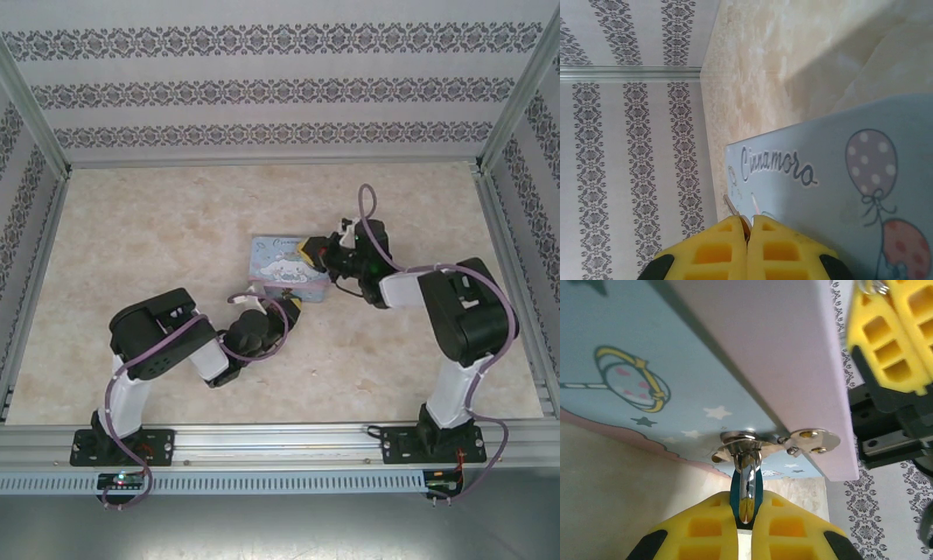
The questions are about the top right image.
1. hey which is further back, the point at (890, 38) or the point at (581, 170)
the point at (581, 170)
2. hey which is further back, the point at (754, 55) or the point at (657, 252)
the point at (657, 252)
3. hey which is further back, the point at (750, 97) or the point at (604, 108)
the point at (604, 108)
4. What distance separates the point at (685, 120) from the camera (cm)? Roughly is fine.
76cm
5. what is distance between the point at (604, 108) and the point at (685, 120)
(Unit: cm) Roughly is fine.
24cm
